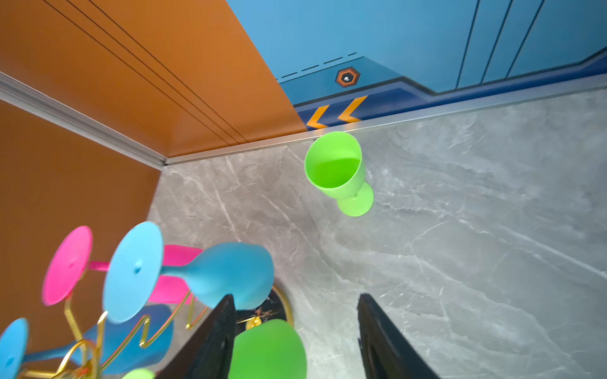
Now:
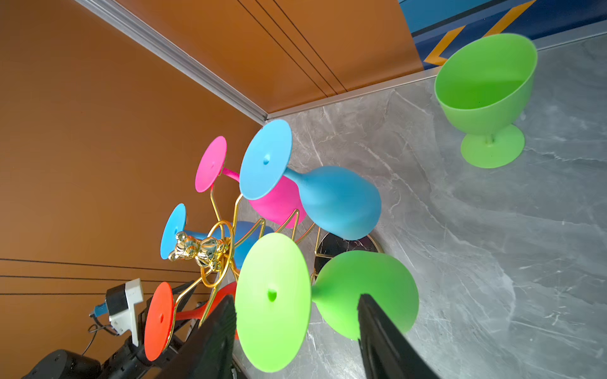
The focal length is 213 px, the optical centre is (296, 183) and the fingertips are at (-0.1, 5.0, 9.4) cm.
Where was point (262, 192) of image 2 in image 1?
[132, 312]
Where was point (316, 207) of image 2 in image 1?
[206, 295]
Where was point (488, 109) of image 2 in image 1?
[339, 189]
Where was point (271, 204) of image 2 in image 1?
[163, 287]
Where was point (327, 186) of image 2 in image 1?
[215, 271]
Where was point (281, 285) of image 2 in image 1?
out of view
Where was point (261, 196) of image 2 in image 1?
[130, 317]
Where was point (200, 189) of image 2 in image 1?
[52, 300]
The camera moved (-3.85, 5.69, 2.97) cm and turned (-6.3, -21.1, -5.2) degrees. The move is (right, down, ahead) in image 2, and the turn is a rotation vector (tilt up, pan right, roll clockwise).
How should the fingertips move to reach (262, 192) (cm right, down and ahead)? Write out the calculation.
In image 1: (132, 312)
Lens distortion: small, but non-square pixels can throw off triangulation
Depth by eye ≈ 18.1 cm
Right of the camera = (x - centre x) × depth / focal length = (262 - 296) × 18.1 / 213 = -2.9 cm
Down from the camera = (y - centre y) × depth / focal length = (192 - 183) × 18.1 / 213 = 0.8 cm
From the fingertips = (right, down, depth) - fingertips = (-2.9, 0.8, 18.1) - (-0.1, 5.0, 9.4) = (-2.8, -4.2, 8.7) cm
Would the fingertips close on that exact spot? no
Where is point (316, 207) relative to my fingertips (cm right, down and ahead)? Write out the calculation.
In image 1: (206, 295)
Lens distortion: small, but non-square pixels can throw off triangulation
Depth by eye ≈ 24.7 cm
Right of the camera = (x - centre x) × depth / focal length = (316 - 296) × 24.7 / 213 = 2.3 cm
Down from the camera = (y - centre y) × depth / focal length = (207 - 183) × 24.7 / 213 = 2.8 cm
From the fingertips = (right, down, depth) - fingertips = (2.3, 2.8, 24.7) - (-0.1, 5.0, 9.4) = (2.4, -2.2, 15.3) cm
Would the fingertips close on that exact spot? no
